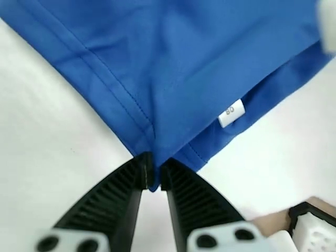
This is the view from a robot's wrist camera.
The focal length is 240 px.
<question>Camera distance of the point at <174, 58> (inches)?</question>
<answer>5.7 in</answer>
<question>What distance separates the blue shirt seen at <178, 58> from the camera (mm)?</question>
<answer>145 mm</answer>
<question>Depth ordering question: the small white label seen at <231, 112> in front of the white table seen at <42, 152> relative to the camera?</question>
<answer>yes</answer>
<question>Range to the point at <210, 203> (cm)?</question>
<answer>9.2 cm</answer>
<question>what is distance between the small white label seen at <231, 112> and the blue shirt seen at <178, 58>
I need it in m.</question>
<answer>0.047 m</answer>
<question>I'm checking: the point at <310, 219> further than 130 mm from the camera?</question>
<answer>yes</answer>
